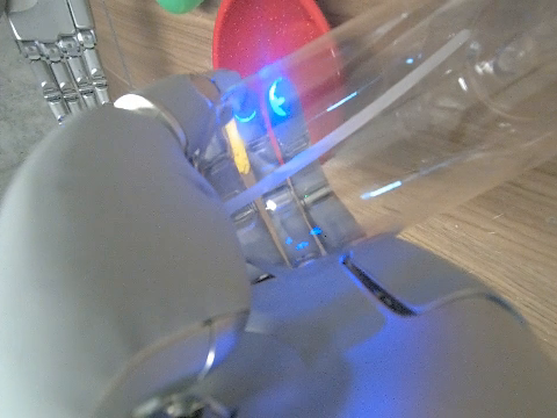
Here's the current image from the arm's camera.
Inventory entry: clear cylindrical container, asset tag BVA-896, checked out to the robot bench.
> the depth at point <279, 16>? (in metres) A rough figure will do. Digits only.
0.26
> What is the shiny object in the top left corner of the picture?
It is a metallic robotic hand with jointed fingers.
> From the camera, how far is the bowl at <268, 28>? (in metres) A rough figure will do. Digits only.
0.27
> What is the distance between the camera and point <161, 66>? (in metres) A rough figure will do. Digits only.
0.49
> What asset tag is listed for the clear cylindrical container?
BVA-896
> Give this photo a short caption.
Robot hand gripping clear cylinder
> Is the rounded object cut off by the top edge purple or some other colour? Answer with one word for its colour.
Green
